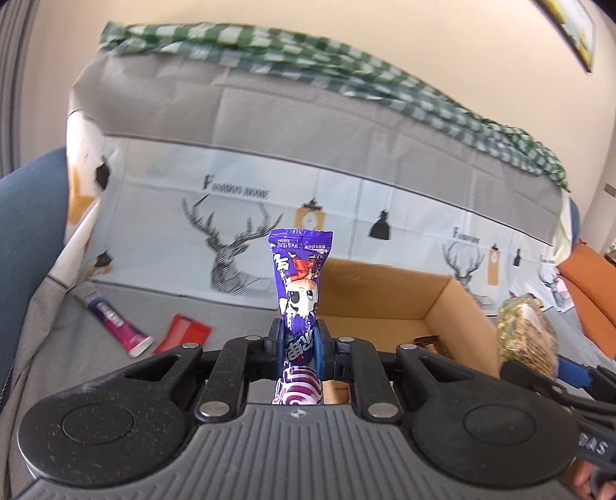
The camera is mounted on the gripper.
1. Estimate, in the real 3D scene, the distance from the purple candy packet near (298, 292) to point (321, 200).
44.8cm
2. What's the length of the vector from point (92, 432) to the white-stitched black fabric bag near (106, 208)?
I'd need a view that shows the white-stitched black fabric bag, and this one doesn't.
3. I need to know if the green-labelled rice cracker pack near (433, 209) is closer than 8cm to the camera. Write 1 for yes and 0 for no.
This image doesn't seem to have a green-labelled rice cracker pack in it.
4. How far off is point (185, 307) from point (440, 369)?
38.7cm
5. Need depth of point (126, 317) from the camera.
34.2cm
